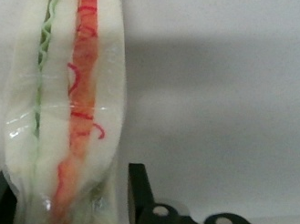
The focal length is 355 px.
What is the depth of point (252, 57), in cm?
20.7
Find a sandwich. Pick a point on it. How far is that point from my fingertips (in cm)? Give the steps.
Where the fingertips would meet: pixel (76, 179), depth ≈ 16.3 cm
Sandwich: pixel (68, 117), depth ≈ 13.4 cm
Ahead = object depth - fingertip depth = 13.4 - 16.3 = -2.9 cm
Right of the fingertips ≈ -0.1 cm
Down from the fingertips ≈ -3.3 cm
Total distance = sqrt(ahead^2 + right^2 + down^2) = sqrt((-2.9)^2 + (-0.1)^2 + (-3.3)^2) = 4.4 cm
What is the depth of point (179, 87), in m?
0.208
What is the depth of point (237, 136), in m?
0.218
